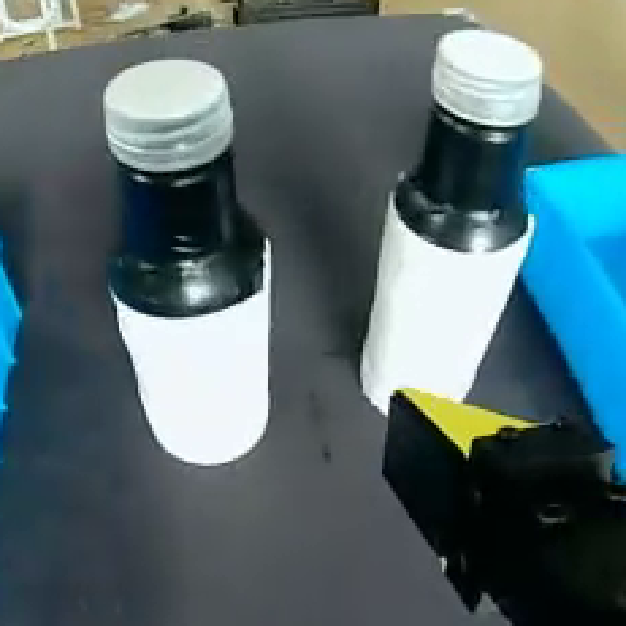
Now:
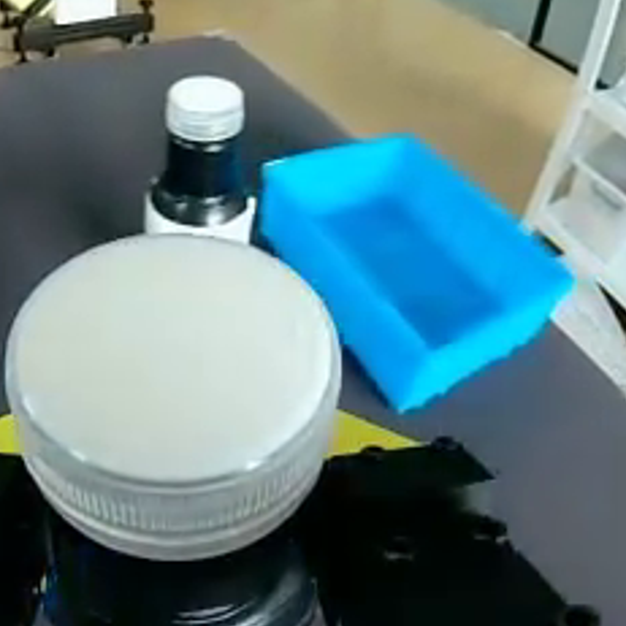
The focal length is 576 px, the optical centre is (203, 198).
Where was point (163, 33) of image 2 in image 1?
[396, 10]
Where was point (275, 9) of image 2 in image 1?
[504, 3]
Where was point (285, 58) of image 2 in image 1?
hidden
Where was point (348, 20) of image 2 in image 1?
[576, 22]
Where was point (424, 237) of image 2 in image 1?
out of view
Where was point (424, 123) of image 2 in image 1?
out of view
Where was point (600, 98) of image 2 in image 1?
out of view
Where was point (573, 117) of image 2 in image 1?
out of view
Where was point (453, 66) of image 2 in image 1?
out of view
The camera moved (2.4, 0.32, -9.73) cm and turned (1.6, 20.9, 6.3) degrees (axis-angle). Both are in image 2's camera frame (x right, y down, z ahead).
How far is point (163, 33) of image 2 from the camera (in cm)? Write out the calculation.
Match in image 1: (396, 10)
Lens distortion: too large to triangulate
Depth: about 289.5 cm
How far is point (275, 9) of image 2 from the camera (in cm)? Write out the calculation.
Match in image 1: (504, 3)
Lens distortion: too large to triangulate
Depth: about 326.2 cm
